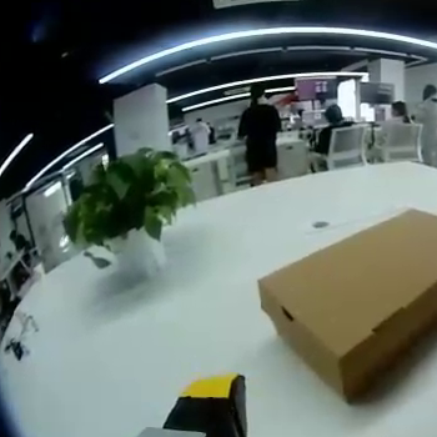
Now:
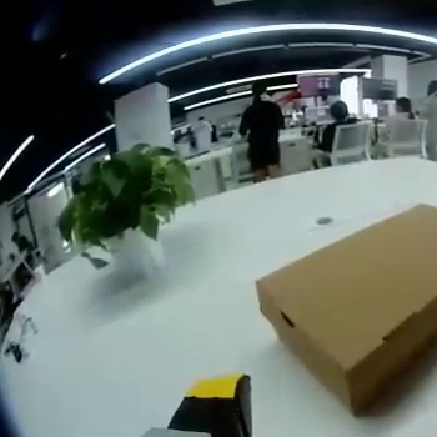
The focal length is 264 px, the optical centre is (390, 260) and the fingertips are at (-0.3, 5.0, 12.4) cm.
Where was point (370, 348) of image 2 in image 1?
[361, 338]
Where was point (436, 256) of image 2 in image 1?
[423, 258]
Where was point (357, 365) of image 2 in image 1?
[349, 352]
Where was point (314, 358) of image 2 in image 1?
[311, 351]
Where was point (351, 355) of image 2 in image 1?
[344, 343]
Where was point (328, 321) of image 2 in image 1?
[324, 315]
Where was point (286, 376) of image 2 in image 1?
[285, 370]
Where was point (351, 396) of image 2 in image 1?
[344, 383]
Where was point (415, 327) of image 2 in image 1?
[400, 324]
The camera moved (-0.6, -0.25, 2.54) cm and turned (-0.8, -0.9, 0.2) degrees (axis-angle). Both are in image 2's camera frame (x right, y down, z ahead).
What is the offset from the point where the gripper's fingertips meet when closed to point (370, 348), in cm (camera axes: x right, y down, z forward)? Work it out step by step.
Same point in image 1: (361, 338)
Lens distortion: small
With the camera's turn undone = (361, 338) rotated by (0.8, 0.9, -0.2) degrees = (366, 334)
Shift in y = 334 − 348 = -14 px
Pixels from centre = 334 − 260 = 74 px
Depth = (focal length × move down − pixels from centre × move ahead) / shift = (264 × (-0.25) − 74 × 2.54) / (-14) = (-66 − 187.96) / (-14) = -253.96 / (-14) = 18.1 cm
Right of the camera ≈ -1.5 cm
Down from the camera ≈ 6.3 cm
From the fingertips = (right, down, depth) − fingertips = (-1.5, 6.3, 18.1) − (-0.3, 5.0, 12.4) = (-1.2, 1.3, 5.7) cm
Between the fingers? no
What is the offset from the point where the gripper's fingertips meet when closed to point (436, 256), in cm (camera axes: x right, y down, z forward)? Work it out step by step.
Same point in image 1: (423, 258)
Lens distortion: small
With the camera's turn undone = (423, 258) rotated by (0.8, 0.9, -0.2) degrees = (427, 254)
Shift in x = 427 − 436 = -9 px, too small to triangulate
Depth by eye ≈ 29.9 cm
Right of the camera = (x − centre x) × depth / focal length = (436 − 390) × 29.9 / 264 = 5.2 cm
Down from the camera = (y − centre y) × depth / focal length = (256 − 260) × 29.9 / 264 = -0.5 cm
From the fingertips = (right, down, depth) − fingertips = (5.2, -0.5, 29.9) − (-0.3, 5.0, 12.4) = (5.5, -5.5, 17.5) cm
Between the fingers? no
